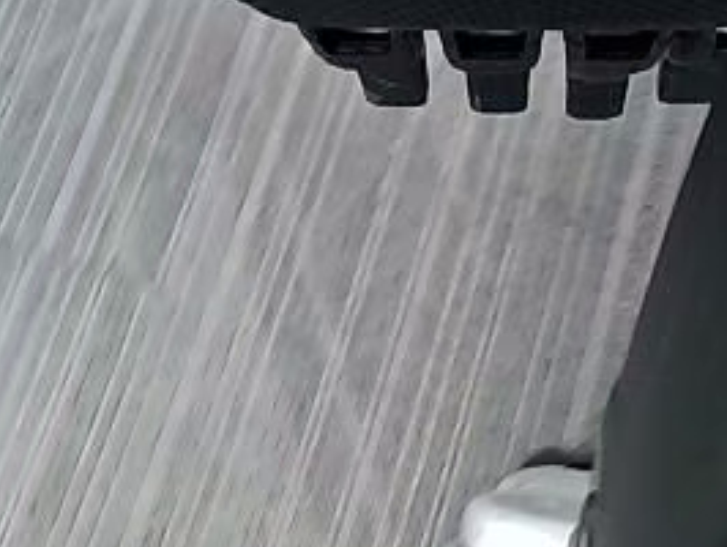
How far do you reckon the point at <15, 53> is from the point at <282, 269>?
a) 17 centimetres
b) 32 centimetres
b
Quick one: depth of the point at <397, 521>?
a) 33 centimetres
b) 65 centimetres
b
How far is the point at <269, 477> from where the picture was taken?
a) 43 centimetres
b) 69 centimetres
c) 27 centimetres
b
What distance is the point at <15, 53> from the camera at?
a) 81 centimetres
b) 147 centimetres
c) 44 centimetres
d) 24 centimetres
a
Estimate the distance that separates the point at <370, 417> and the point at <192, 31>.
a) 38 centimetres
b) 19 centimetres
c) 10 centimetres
a
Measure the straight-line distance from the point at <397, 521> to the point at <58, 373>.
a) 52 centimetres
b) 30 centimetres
b
